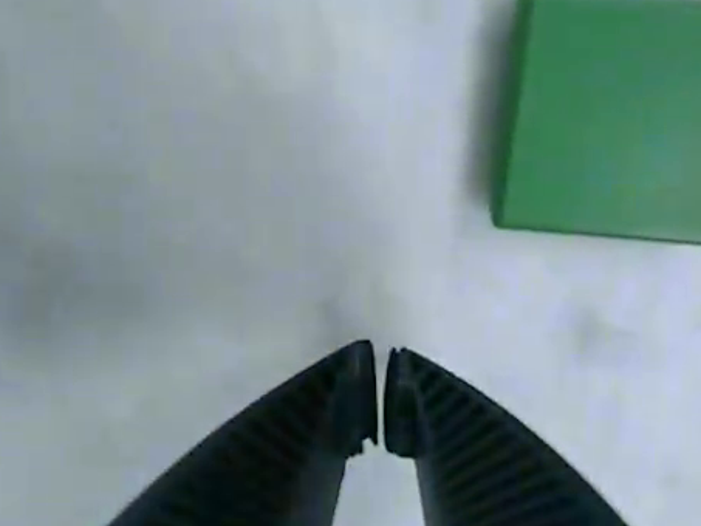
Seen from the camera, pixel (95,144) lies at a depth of 118 mm.
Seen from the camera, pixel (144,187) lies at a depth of 120 mm.
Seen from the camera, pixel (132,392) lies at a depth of 135 mm.
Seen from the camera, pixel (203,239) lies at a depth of 123 mm.
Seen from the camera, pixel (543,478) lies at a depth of 91 mm.
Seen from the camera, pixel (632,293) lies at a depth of 119 mm.
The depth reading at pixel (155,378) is 133 mm.
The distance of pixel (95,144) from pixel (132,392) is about 46 mm.
